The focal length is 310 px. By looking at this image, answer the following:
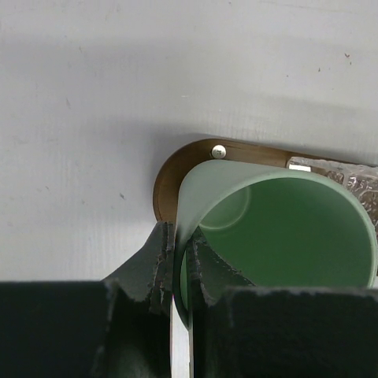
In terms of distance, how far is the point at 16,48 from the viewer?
243 millimetres

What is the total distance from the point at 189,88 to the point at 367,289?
25.2cm

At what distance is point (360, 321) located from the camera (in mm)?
31

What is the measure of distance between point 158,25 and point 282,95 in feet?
0.401

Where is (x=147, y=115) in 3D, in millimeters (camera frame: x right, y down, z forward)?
(-36, -63, 265)

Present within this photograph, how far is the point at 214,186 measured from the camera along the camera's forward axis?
14.0cm

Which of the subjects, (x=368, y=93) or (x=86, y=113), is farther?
(x=368, y=93)

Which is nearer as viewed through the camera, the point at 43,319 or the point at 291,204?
the point at 43,319

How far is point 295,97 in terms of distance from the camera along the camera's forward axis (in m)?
0.278

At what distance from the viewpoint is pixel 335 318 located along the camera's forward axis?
0.102 ft

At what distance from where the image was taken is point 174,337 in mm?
78

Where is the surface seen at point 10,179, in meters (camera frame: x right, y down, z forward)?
(-0.155, -0.008, 0.262)

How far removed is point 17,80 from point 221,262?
242 millimetres

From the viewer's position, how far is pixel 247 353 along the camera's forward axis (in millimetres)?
29

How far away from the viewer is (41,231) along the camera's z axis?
0.274 metres

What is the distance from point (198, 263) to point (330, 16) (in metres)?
0.273
